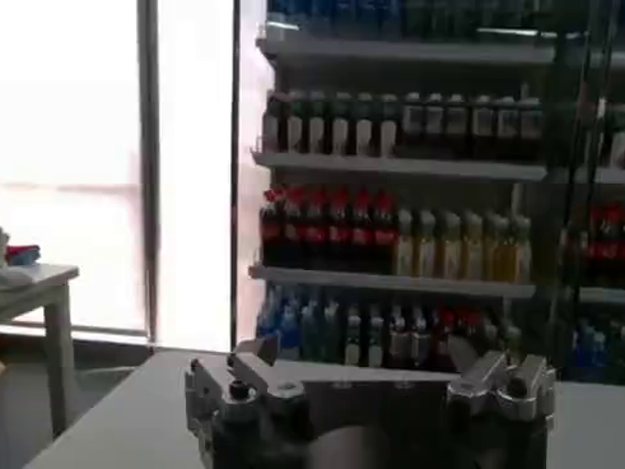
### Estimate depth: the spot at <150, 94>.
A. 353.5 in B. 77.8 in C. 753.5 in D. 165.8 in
B

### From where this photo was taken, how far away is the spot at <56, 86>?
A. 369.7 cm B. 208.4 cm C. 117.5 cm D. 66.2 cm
B

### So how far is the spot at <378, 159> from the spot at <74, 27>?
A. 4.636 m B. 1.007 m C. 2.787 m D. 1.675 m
D

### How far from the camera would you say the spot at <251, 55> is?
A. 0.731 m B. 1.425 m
B

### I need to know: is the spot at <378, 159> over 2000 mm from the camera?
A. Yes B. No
B

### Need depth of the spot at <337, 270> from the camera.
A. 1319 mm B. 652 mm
A

